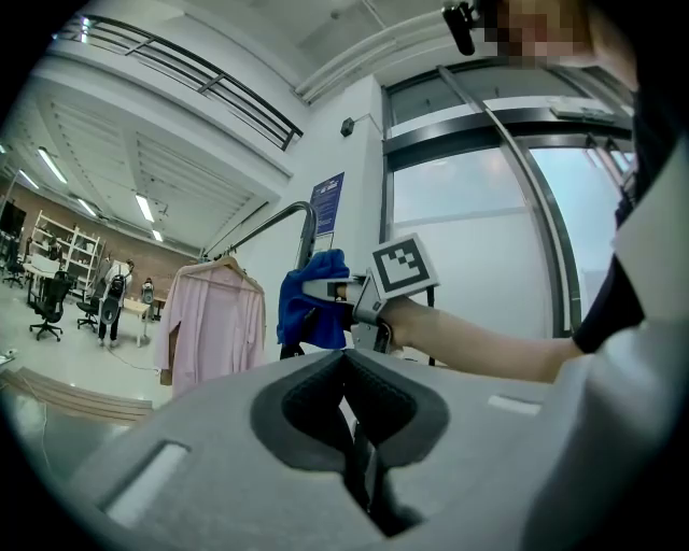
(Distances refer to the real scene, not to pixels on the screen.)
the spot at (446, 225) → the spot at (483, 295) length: 466 millimeters.
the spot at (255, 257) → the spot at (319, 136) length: 1560 millimeters.
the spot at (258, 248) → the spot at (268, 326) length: 885 millimeters.
